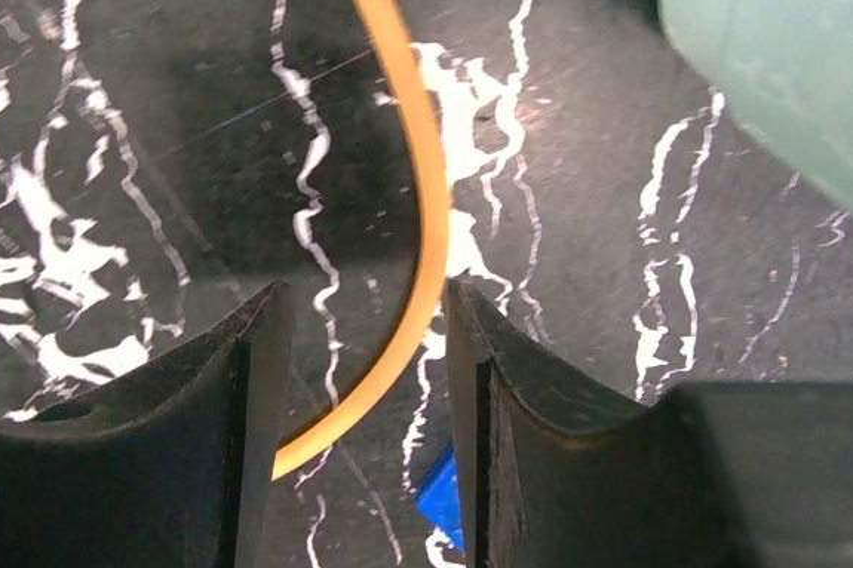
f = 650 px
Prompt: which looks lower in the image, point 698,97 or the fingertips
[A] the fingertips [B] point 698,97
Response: A

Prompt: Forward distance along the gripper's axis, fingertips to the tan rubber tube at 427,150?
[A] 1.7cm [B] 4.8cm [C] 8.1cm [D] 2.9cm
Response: D

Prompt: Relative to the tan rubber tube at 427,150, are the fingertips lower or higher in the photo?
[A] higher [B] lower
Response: B

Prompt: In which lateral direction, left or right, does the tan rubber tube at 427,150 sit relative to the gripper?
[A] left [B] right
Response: B

